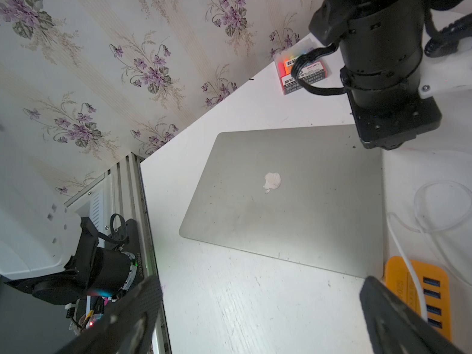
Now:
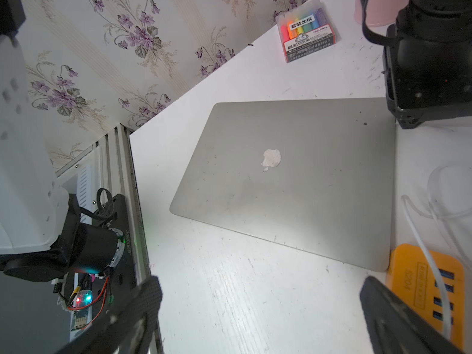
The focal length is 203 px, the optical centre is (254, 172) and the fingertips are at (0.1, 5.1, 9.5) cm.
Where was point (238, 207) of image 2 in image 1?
[244, 227]
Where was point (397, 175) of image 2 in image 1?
[385, 193]
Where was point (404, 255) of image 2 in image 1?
[396, 266]
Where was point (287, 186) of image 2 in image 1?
[287, 206]
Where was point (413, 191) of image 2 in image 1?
[401, 208]
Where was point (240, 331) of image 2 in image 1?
[249, 348]
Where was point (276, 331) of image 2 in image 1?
[283, 346]
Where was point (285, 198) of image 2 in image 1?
[286, 217]
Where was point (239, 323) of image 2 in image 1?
[248, 340]
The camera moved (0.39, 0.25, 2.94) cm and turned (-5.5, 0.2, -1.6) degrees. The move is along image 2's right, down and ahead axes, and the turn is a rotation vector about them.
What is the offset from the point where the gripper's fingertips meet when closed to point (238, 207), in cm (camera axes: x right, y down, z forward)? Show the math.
Same point in image 1: (244, 227)
Lens distortion: small
Without the rotation = (244, 227) rotated by (5.5, -0.2, 1.6) degrees = (242, 206)
Shift in x = 242 − 238 = 4 px, too small to triangulate
Estimated depth ≈ 30.0 cm
Right of the camera ≈ -2.4 cm
Down from the camera ≈ 4.8 cm
Offset = (right, down, depth) − fingertips = (-2.4, 4.8, 30.0) − (0.1, 5.1, 9.5) = (-2.5, -0.3, 20.5) cm
Is that point where the fingertips would close? no
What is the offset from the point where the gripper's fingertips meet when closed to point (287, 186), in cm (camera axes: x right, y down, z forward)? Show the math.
Same point in image 1: (287, 206)
Lens distortion: small
Without the rotation = (287, 206) rotated by (5.5, -0.2, 1.6) degrees = (285, 187)
Shift in x = 285 − 287 = -2 px, too small to triangulate
Estimated depth ≈ 28.6 cm
Right of the camera ≈ 4.6 cm
Down from the camera ≈ 1.8 cm
Offset = (right, down, depth) − fingertips = (4.6, 1.8, 28.6) − (0.1, 5.1, 9.5) = (4.5, -3.3, 19.1) cm
Is that point where the fingertips would close? no
